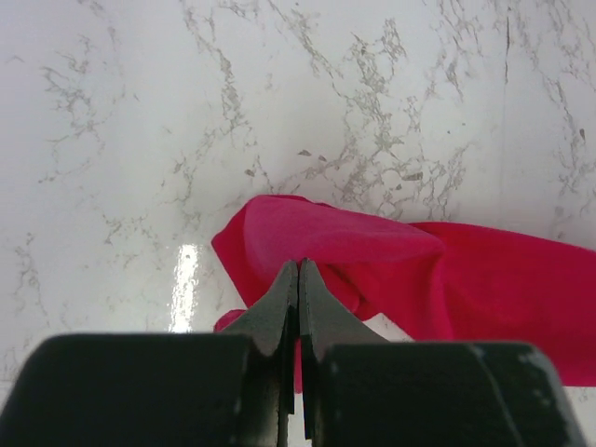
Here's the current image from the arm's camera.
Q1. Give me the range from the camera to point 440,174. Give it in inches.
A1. Point 440,174 sits about 16.4 inches away.

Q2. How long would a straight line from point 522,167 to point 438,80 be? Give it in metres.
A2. It comes to 0.147 metres.

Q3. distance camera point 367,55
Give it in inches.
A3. 16.3 inches.

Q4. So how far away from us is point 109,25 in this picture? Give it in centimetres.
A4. 36.8 centimetres from the camera.

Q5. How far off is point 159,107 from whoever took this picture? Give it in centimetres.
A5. Close to 37.1 centimetres.

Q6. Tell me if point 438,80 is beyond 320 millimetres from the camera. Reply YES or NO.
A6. YES

